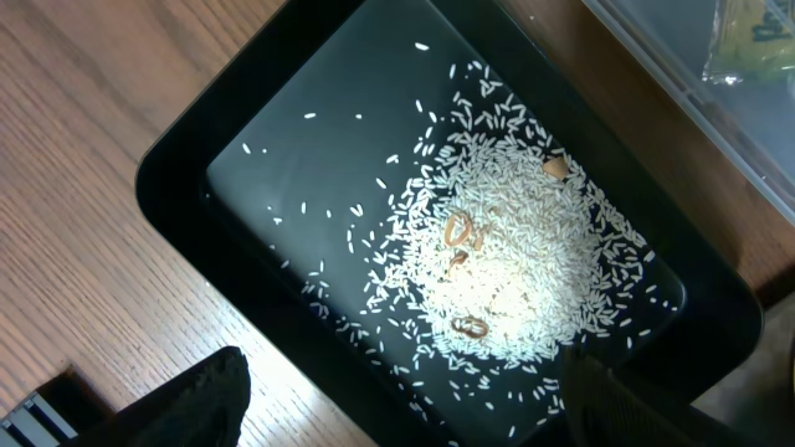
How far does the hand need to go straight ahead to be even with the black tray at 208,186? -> Roughly 5.7 in.
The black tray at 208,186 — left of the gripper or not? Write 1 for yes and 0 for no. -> 1
